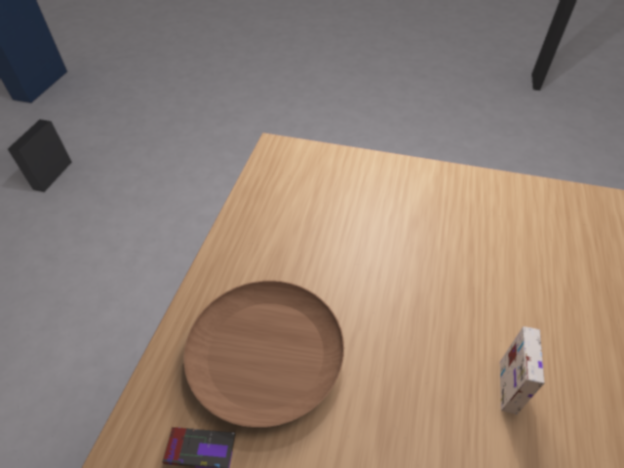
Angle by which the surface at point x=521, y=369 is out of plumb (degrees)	1
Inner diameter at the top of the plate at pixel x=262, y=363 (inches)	7.7
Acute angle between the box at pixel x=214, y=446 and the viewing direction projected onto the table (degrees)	84
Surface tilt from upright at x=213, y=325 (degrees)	62
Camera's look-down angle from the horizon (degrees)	49
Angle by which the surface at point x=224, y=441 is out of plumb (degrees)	90
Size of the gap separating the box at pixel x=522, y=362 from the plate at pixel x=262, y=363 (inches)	7.5
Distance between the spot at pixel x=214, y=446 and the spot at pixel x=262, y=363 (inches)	4.3
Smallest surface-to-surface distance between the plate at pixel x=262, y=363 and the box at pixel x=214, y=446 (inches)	0.5
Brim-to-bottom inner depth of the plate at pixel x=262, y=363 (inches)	0.7
